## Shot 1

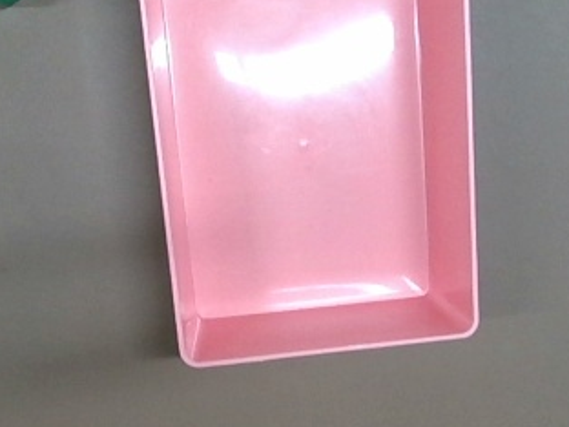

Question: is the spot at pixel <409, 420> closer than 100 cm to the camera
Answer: yes

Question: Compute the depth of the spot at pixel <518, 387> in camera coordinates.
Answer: 68.4 cm

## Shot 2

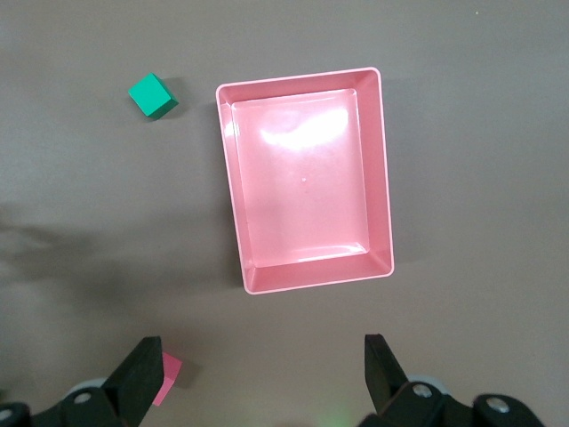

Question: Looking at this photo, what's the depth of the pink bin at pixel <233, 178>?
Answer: 53.7 cm

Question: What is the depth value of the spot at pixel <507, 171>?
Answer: 63.2 cm

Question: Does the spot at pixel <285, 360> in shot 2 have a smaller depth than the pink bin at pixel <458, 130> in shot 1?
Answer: no

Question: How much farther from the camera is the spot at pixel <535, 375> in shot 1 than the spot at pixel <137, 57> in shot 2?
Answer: 11.5 cm

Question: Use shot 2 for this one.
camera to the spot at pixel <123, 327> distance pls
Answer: 64.9 cm

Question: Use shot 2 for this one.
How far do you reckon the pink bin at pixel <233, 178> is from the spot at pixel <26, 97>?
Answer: 38.2 cm

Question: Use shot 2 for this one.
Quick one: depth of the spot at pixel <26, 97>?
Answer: 57.1 cm

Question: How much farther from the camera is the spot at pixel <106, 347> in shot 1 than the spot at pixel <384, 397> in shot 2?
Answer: 52.3 cm

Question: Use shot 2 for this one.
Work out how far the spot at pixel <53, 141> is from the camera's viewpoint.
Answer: 58.5 cm

